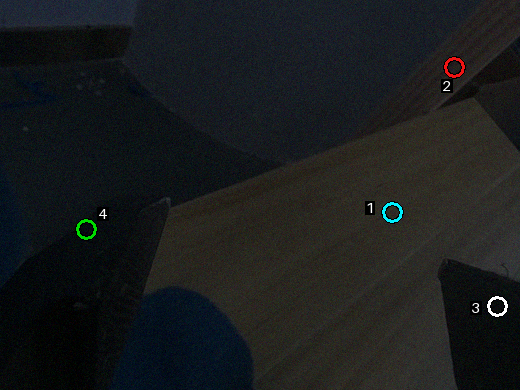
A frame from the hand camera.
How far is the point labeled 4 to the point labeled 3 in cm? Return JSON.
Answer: {"answer_cm": 7.3}
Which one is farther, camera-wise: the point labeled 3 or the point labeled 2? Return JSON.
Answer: {"answer": "point labeled 2"}
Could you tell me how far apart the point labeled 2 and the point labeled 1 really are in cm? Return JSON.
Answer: {"answer_cm": 19.3}
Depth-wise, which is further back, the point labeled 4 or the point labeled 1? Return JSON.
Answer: {"answer": "point labeled 1"}
